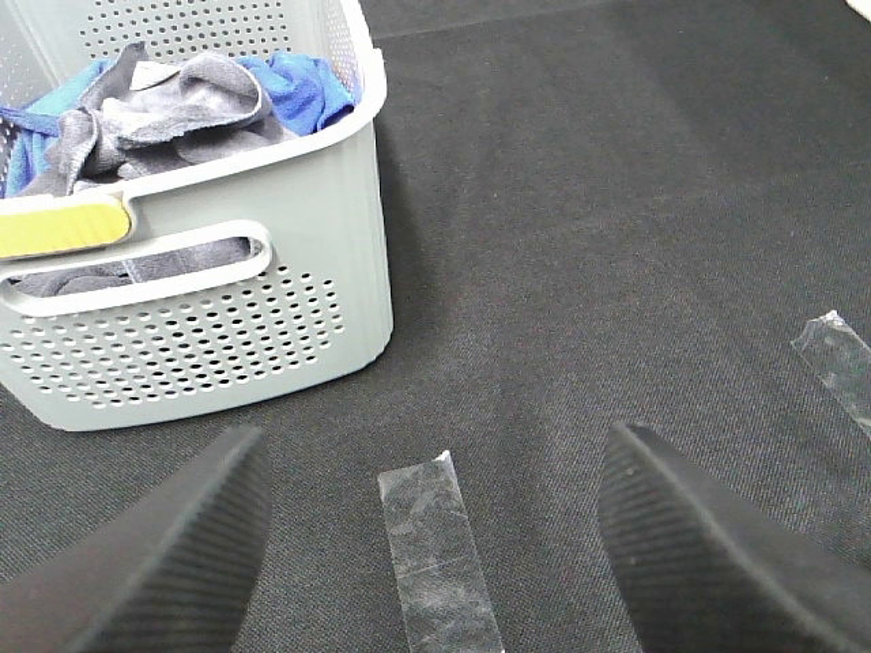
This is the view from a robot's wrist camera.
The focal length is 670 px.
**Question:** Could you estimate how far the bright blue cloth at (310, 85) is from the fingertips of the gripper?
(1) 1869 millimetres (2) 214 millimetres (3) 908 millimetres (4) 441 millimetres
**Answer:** (4) 441 millimetres

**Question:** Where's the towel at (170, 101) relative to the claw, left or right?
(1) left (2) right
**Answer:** (1) left

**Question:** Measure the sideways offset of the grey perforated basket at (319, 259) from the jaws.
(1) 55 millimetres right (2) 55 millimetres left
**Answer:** (2) 55 millimetres left

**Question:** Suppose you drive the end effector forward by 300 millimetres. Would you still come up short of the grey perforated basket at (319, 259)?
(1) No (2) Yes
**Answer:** (1) No

